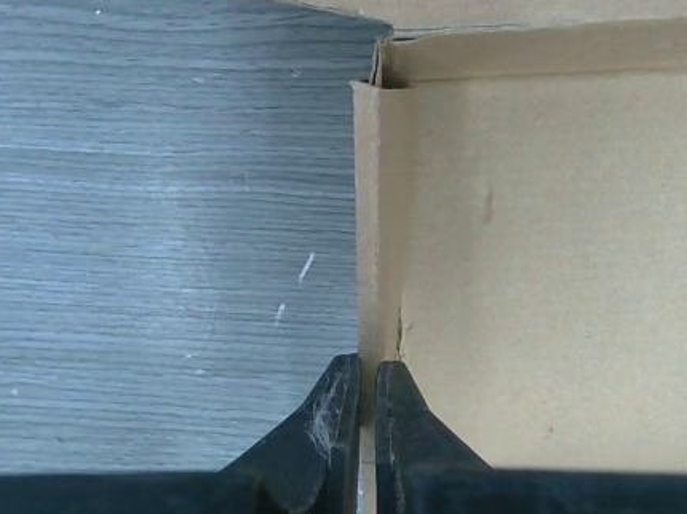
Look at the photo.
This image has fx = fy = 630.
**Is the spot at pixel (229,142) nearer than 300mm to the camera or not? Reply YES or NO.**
YES

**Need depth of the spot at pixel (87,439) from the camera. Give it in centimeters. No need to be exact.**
22

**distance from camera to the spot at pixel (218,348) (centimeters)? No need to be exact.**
21

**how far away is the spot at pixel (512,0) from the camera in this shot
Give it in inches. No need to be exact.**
7

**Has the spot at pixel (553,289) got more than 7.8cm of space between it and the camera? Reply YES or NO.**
YES

